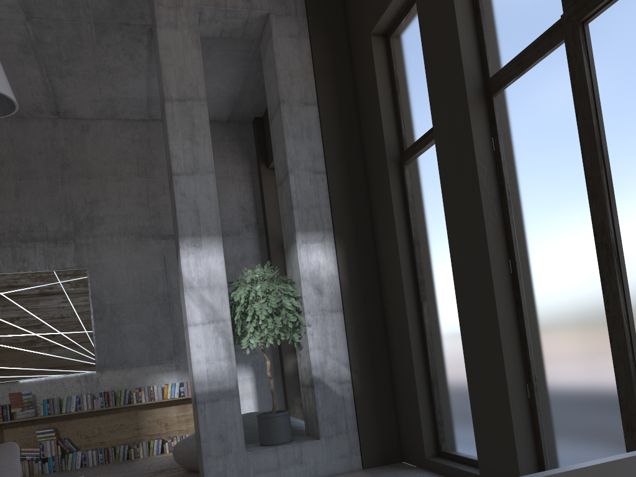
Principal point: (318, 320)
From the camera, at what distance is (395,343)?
216 inches

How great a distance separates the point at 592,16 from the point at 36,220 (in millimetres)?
7405

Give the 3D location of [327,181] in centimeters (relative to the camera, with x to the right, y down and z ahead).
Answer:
(10, -144, 564)

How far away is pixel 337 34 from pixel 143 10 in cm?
213

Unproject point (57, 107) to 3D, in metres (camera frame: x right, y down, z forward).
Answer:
(-3.72, -3.04, 7.78)

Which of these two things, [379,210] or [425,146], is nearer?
[425,146]

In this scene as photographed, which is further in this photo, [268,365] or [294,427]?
[294,427]

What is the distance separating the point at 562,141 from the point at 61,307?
6.91 meters

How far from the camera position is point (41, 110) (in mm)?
7801

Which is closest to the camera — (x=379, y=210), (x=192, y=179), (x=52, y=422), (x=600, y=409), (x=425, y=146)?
(x=600, y=409)

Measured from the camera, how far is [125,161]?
27.4 feet

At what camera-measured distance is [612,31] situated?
301 cm

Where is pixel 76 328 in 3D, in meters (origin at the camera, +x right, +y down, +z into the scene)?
(-3.50, 0.11, 7.89)

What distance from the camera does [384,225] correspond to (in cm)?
547

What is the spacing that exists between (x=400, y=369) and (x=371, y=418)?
1.93 feet

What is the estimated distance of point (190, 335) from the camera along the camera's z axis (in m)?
5.07

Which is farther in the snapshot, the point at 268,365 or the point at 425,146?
the point at 268,365

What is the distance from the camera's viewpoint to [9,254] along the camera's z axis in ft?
25.4

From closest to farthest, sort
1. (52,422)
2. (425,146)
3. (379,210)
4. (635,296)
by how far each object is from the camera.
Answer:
(635,296), (425,146), (379,210), (52,422)

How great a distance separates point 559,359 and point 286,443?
2.76m

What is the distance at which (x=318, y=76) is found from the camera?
18.7ft

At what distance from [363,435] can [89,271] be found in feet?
16.3

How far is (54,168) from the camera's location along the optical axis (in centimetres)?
802
